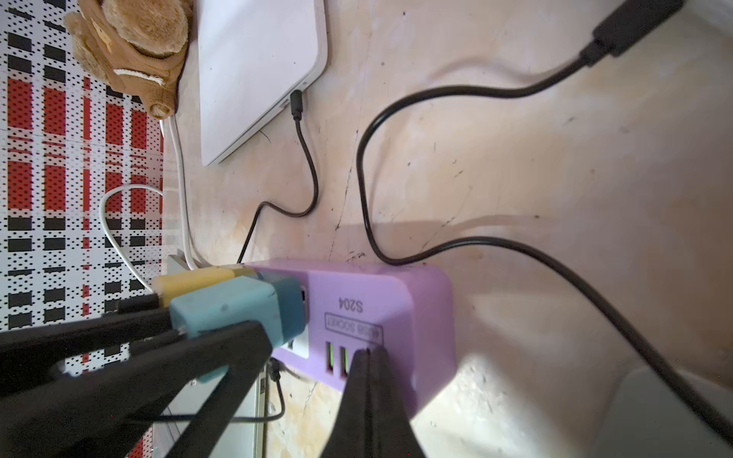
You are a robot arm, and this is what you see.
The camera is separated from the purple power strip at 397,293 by 87mm.
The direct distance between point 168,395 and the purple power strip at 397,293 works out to 91mm.
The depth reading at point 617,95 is 69mm.
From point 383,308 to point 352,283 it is 16mm.
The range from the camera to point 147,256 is 507mm.
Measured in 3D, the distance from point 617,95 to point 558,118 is 13mm.
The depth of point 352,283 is 101mm.
